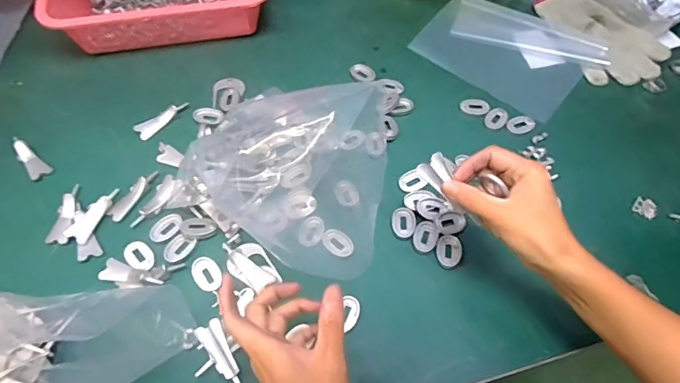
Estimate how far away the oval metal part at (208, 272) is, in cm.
48.3
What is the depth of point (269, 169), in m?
0.516
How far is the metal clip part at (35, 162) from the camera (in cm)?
55.6
